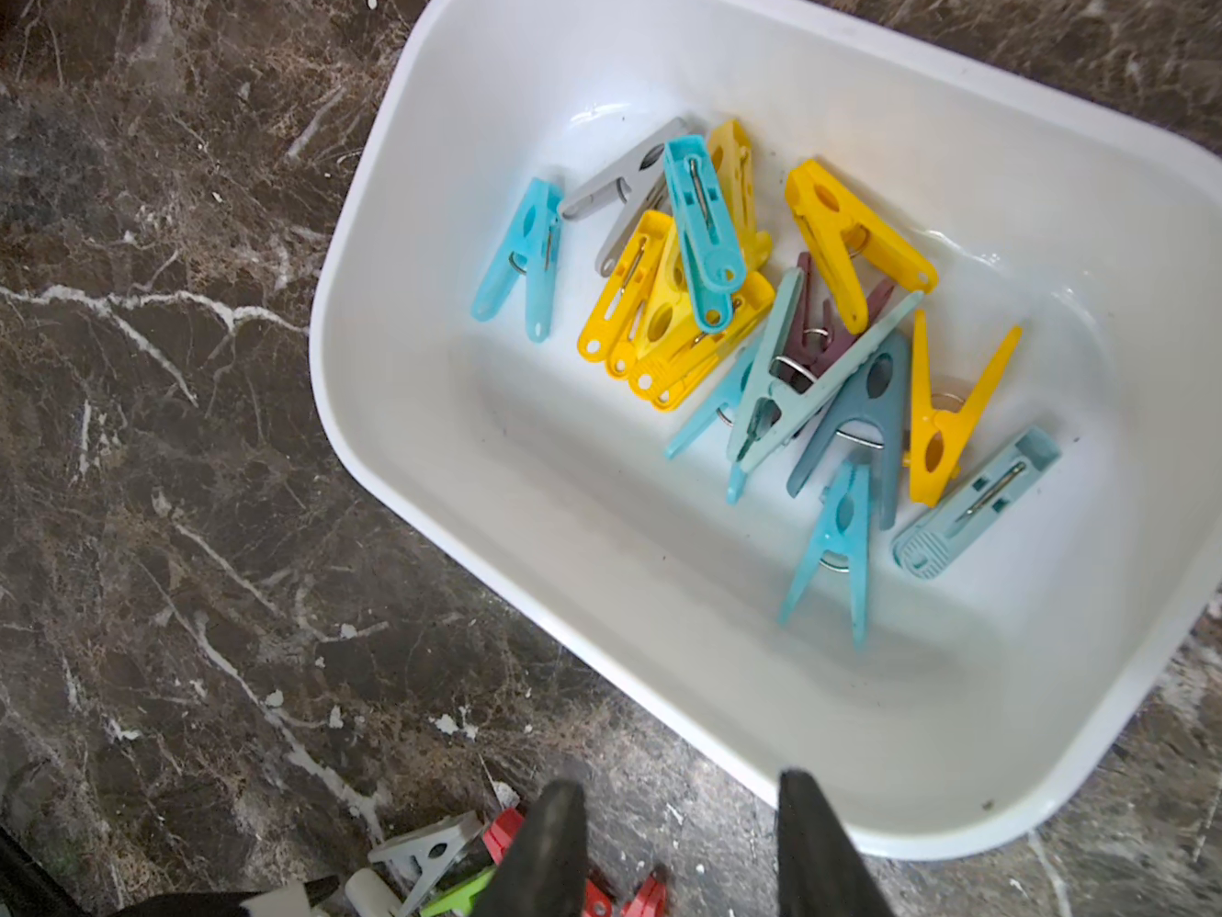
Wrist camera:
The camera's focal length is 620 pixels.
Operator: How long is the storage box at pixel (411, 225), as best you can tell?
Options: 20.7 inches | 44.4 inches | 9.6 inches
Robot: 9.6 inches
